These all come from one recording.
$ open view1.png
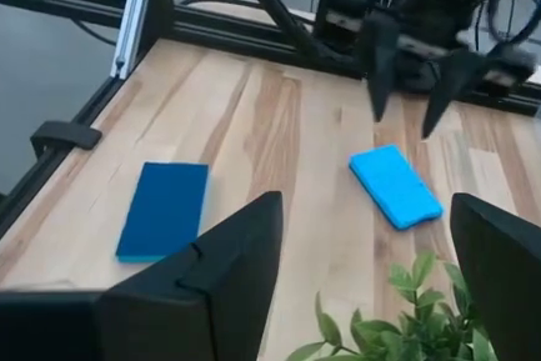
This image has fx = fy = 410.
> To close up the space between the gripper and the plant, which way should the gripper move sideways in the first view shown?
right
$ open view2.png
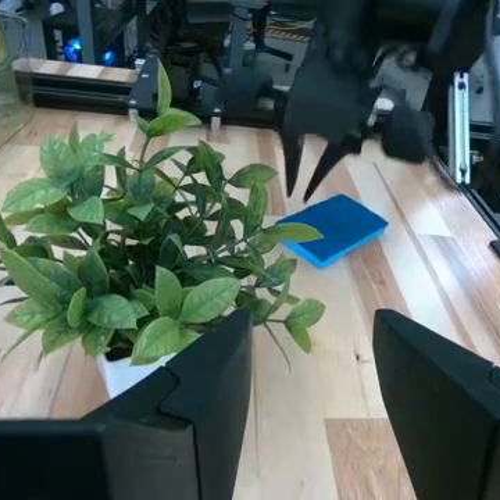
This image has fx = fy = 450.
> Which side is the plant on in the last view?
left
